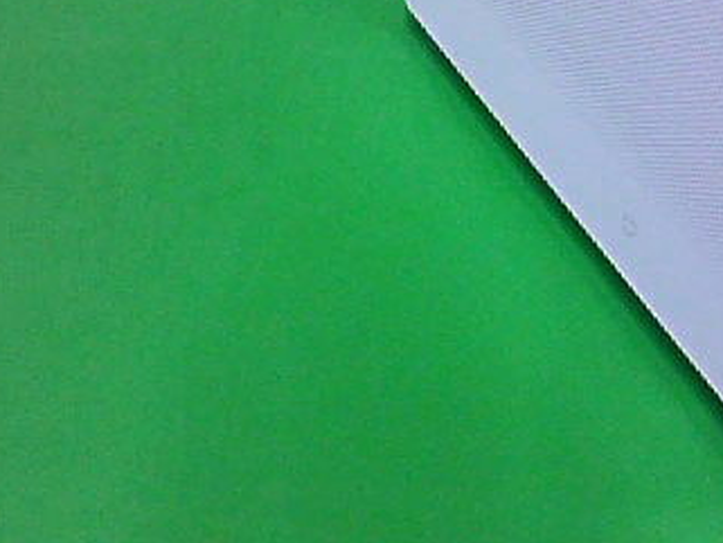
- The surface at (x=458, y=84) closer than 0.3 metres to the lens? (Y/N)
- N.
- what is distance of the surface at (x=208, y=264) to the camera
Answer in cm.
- About 44.2 centimetres.
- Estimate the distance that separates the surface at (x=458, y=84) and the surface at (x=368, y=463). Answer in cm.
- About 19.3 centimetres.
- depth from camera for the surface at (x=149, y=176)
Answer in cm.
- About 46.6 centimetres.
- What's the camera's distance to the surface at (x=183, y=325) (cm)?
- About 42.5 centimetres.
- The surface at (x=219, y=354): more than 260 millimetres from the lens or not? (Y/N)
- Y.
